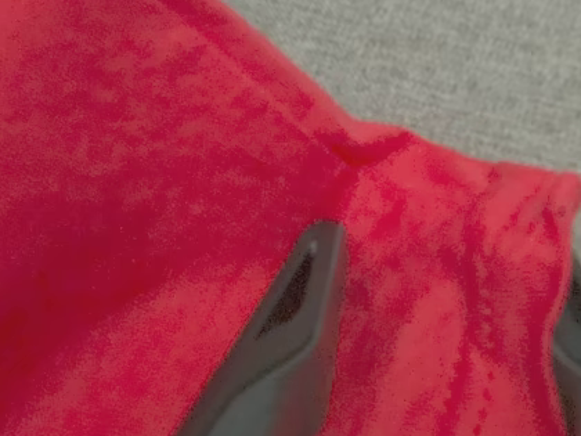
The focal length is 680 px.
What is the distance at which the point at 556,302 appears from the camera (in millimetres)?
86

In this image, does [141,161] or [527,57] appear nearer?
[141,161]

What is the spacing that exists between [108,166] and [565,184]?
0.06 meters

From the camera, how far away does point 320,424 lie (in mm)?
88

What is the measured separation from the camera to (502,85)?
0.11 m

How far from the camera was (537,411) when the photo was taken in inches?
3.32

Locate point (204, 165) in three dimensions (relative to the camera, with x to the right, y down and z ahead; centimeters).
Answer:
(-1.2, -0.7, 9.9)

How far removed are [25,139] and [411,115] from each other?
2.19 inches

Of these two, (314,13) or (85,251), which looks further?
(314,13)

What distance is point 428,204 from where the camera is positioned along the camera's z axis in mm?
103

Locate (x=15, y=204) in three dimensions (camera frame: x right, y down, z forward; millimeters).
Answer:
(-31, -2, 88)

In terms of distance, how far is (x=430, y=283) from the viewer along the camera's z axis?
0.320 ft

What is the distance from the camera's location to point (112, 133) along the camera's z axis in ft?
0.30

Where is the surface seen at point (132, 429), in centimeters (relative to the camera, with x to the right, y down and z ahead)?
(-1.9, 2.6, 9.0)

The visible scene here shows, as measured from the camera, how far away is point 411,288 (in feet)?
0.32

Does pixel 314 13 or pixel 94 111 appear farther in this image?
pixel 314 13

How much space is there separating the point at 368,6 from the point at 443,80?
22 millimetres

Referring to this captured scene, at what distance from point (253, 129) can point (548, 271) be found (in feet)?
0.15

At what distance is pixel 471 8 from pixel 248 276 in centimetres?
6.5

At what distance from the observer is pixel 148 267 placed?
9.8 centimetres
